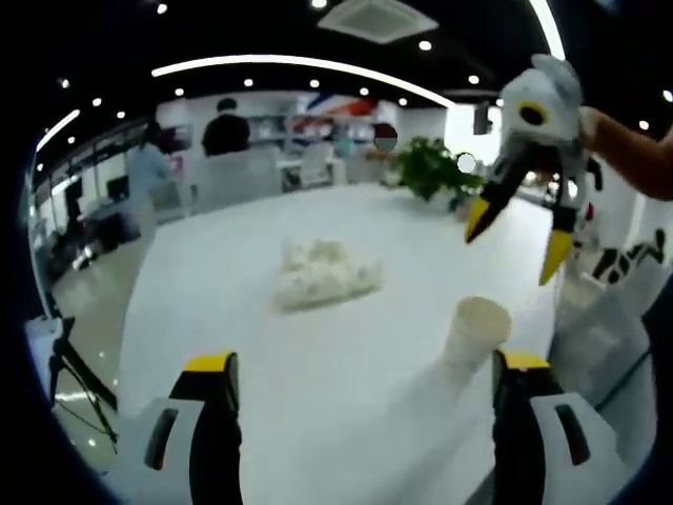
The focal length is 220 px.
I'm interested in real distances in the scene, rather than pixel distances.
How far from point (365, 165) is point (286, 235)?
1420mm

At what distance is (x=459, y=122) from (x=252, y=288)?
245.40 inches

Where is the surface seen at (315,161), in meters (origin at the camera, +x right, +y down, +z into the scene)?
(-0.579, -1.293, 2.752)

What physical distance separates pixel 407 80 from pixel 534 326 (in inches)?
221.48

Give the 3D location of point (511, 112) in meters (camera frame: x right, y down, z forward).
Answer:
(0.131, -0.127, 0.129)

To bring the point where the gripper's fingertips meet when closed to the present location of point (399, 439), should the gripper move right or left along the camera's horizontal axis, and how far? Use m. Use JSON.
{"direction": "right", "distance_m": 0.044}

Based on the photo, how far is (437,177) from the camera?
0.763 m

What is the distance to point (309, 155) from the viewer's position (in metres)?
2.732

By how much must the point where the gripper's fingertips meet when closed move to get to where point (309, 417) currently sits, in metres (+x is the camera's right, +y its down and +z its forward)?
(-0.053, 0.125, 0.075)

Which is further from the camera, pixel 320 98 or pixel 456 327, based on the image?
pixel 320 98

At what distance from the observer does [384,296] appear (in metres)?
0.402

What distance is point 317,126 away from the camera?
4.763 meters

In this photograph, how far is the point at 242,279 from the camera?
42.4 centimetres

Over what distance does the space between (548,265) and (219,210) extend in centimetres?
111.3

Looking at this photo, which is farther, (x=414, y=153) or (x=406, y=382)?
(x=414, y=153)

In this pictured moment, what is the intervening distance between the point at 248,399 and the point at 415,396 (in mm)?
202

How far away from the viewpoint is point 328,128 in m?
4.926

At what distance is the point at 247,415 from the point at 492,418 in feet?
0.952

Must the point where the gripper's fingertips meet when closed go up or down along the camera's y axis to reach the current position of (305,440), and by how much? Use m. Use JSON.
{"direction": "down", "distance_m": 0.139}

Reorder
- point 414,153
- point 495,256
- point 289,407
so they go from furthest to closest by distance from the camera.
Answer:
point 414,153 → point 495,256 → point 289,407

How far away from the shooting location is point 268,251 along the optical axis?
1.751 feet

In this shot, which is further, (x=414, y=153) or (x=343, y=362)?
(x=414, y=153)

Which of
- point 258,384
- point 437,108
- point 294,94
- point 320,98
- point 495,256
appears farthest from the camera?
point 437,108

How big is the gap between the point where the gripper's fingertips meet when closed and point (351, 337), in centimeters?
20.0

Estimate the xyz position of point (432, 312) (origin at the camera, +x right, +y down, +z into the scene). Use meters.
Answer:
(0.125, 0.092, 0.362)

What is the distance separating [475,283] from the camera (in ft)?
1.453

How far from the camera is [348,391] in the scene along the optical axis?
0.233 metres
